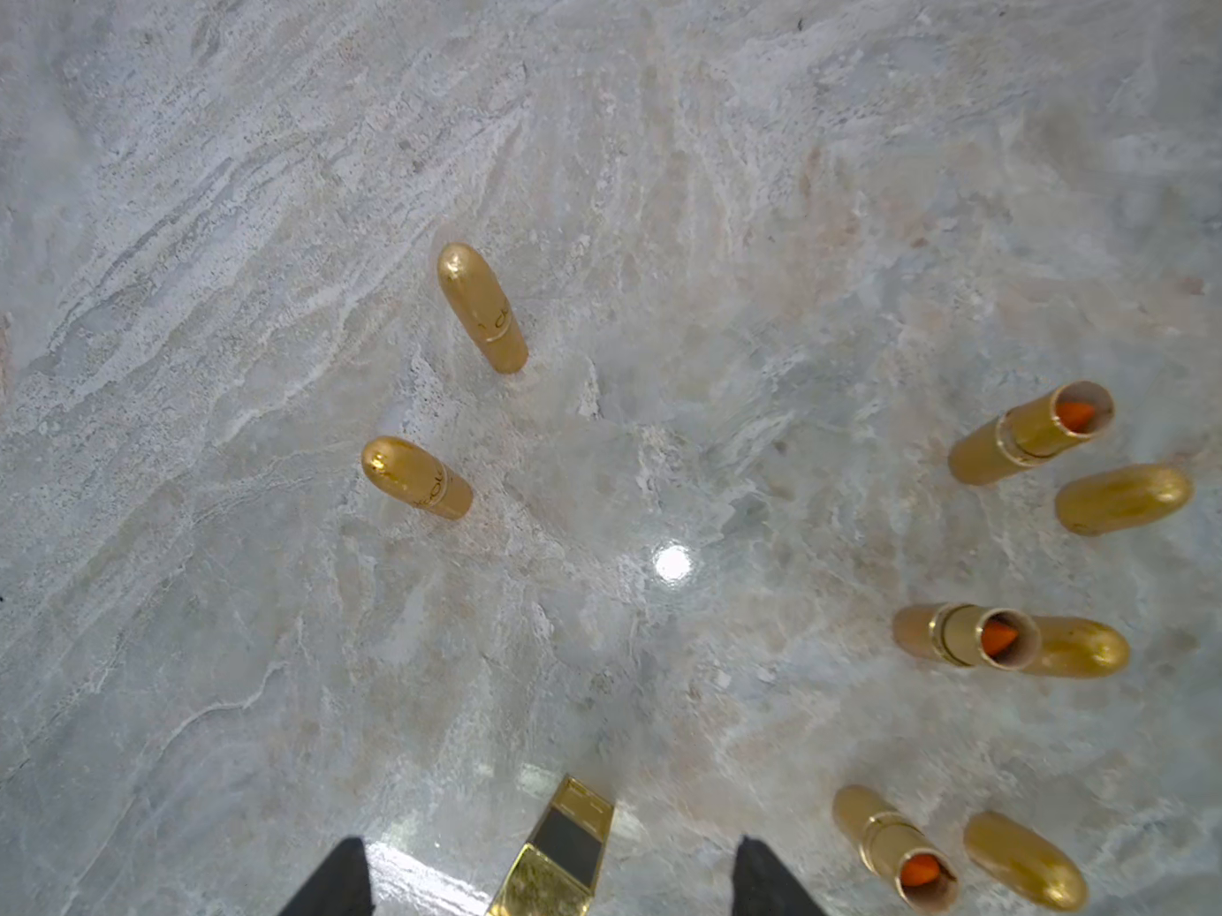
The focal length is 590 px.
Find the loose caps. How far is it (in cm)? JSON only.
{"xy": [1124, 497], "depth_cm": 19.1}
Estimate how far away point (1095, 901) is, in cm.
20.2
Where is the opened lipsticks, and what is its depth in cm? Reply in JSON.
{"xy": [1028, 430], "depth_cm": 18.2}
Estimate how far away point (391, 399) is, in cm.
27.2
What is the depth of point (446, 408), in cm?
26.7
